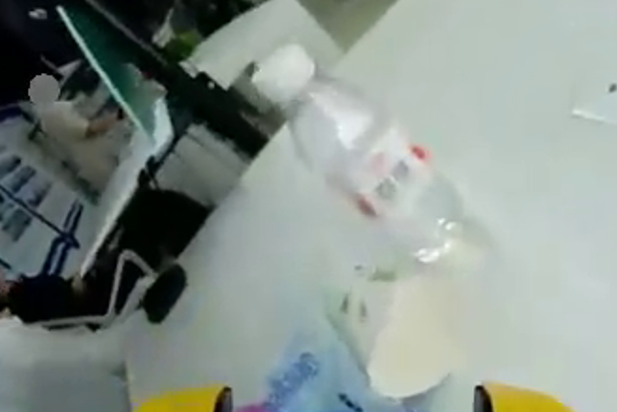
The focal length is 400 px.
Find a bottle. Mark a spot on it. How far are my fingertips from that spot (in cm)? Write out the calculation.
Where the fingertips would meet: at (376, 372), depth ≈ 12.8 cm
Bottle: at (345, 136), depth ≈ 20.7 cm
Forward = object depth − fingertip depth = 20.7 − 12.8 = 7.9 cm
Right of the fingertips ≈ -1.1 cm
Down from the fingertips ≈ -9.4 cm
Total distance = √(forward² + right² + down²) = √(7.9² + (-1.1)² + (-9.4)²) = 12.3 cm
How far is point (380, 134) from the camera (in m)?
0.21
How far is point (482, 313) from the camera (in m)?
0.23
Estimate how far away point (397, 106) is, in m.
0.44
